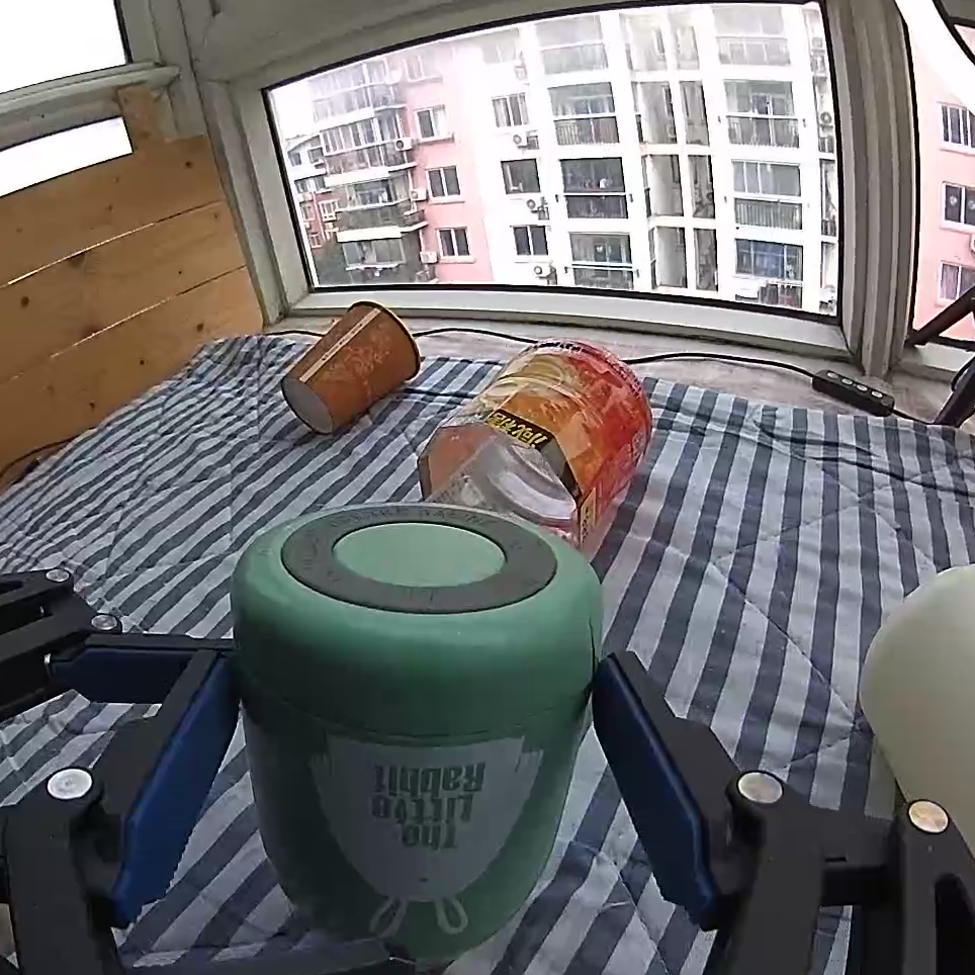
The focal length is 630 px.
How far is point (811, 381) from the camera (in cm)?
39.8
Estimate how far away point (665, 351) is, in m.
0.489
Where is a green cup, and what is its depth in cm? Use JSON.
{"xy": [417, 650], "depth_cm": 9.1}
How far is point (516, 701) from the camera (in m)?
0.093
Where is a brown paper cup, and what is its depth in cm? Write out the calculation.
Position in the image: (366, 353)
Opposite edges: (302, 420), (402, 322)
Size in the image = sqrt((402 - 302)**2 + (420 - 322)**2) = 140 px
Physical size ~ 9.8 cm
Depth = focal length * physical size / size in the image = 630 * 9.8 / 140 = 44.1 cm
